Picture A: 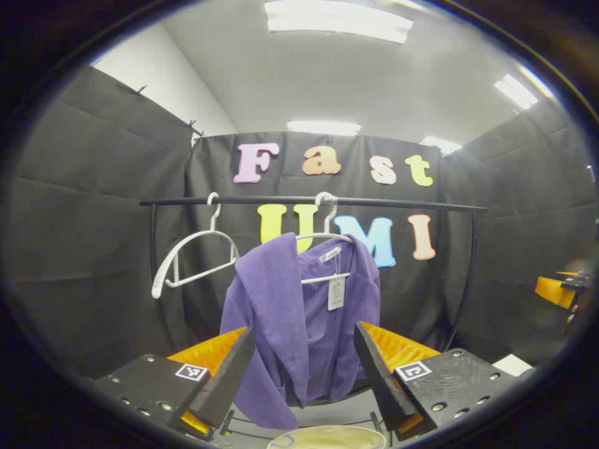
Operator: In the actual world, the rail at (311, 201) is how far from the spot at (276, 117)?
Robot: 291.7cm.
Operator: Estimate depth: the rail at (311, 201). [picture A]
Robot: 42.0cm.
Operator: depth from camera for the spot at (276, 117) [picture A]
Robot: 266.3cm.
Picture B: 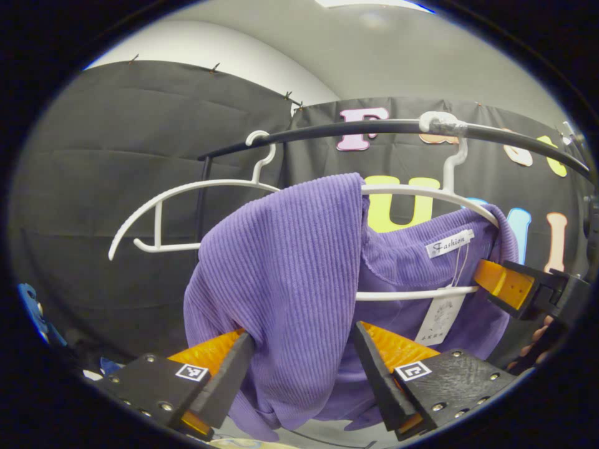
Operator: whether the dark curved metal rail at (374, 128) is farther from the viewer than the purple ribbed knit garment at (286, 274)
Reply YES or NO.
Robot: YES.
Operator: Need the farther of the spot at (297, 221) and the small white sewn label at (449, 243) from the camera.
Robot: The small white sewn label at (449, 243).
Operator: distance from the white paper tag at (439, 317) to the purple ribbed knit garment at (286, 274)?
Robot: 17.2cm.
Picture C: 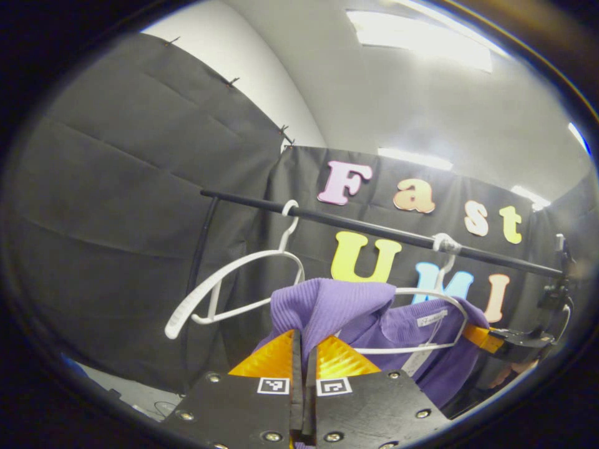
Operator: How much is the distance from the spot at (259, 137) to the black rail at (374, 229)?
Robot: 112.1cm.
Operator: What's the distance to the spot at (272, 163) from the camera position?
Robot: 128.7cm.
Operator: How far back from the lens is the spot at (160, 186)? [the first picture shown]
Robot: 93.2cm.
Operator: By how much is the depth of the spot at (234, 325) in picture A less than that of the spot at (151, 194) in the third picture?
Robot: 39.5cm.
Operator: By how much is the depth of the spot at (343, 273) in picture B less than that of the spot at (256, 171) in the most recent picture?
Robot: 104.7cm.
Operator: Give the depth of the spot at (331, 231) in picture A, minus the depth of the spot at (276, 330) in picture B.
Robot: 95.5cm.
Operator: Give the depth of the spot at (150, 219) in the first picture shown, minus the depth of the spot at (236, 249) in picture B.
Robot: 31.4cm.
